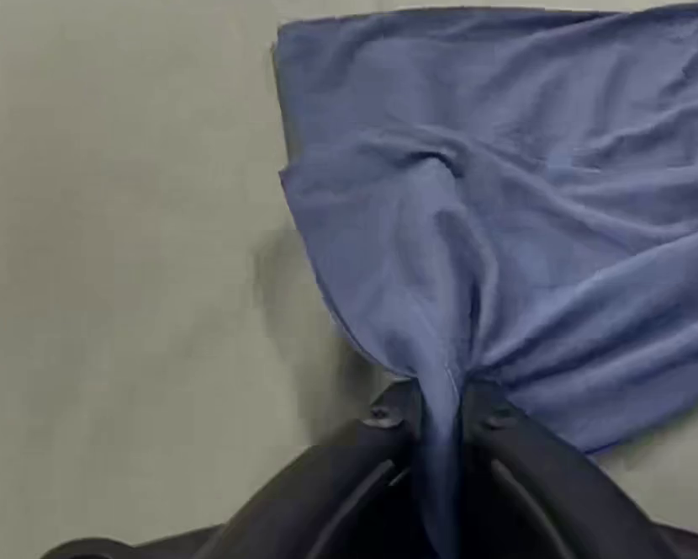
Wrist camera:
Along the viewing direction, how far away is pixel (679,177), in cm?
approximately 18.7 centimeters

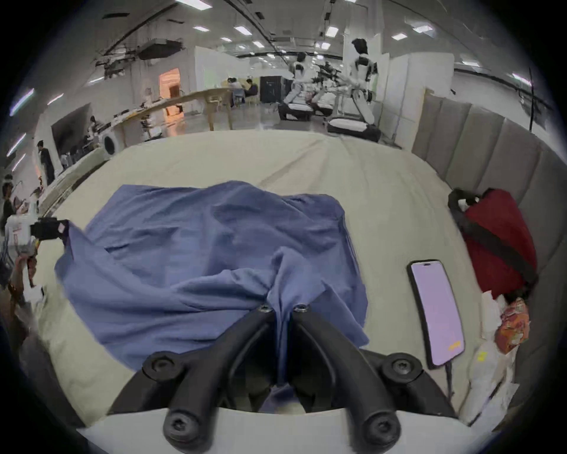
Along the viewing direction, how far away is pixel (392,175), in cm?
approximately 40.6 centimeters

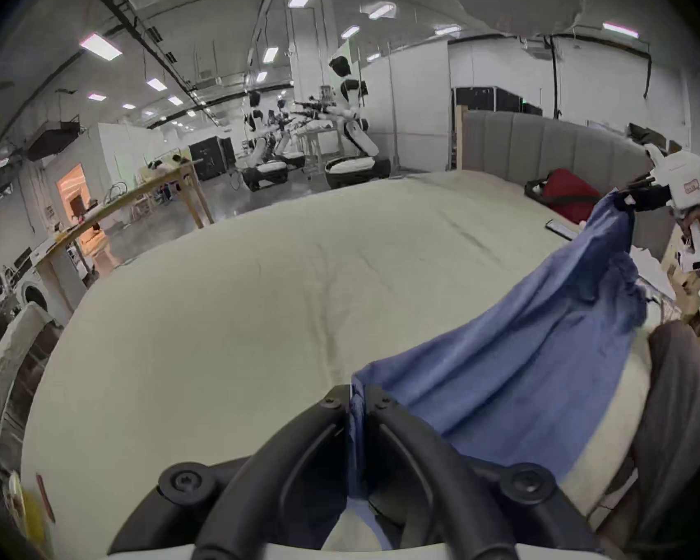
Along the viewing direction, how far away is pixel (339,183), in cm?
approximately 239.0 centimeters

